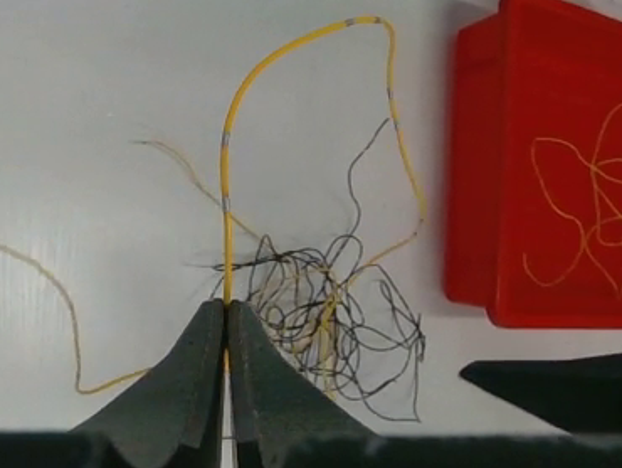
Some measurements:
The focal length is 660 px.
Tell me whether point (x=173, y=329) is closer to the camera than point (x=434, y=115). Return a boolean. true
Say the depth of point (x=313, y=324). ~0.561m
If you measured from the camera, would point (x=214, y=122) or point (x=444, y=142) be closer? point (x=214, y=122)
Please report the distance between the lens and point (x=170, y=241). ~0.491m
Estimate the camera's range to point (x=574, y=285). ~0.739m
